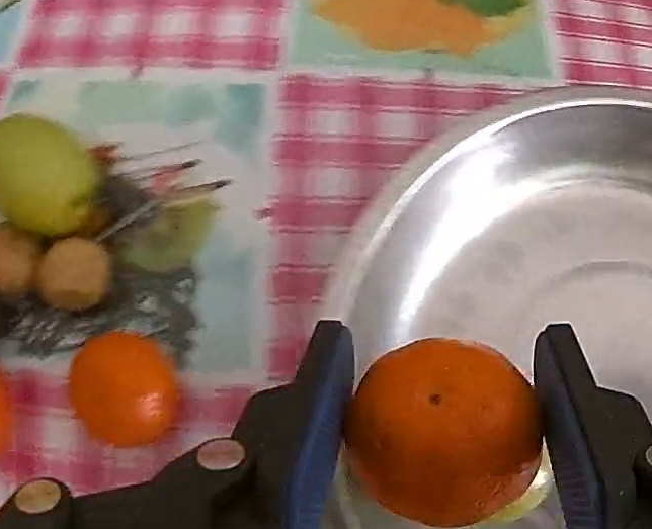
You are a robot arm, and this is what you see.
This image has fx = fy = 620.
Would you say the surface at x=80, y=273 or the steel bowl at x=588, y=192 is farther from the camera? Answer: Looks like the steel bowl at x=588, y=192.
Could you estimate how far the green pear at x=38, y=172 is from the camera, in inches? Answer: I'd say 7.7 in.
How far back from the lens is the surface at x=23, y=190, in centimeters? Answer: The surface at x=23, y=190 sits about 19.4 cm away.
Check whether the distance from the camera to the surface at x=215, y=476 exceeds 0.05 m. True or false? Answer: True
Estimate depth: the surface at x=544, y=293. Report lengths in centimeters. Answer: It's 22.2 cm away.
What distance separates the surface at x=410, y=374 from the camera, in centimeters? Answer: Looks like 10.6 cm.
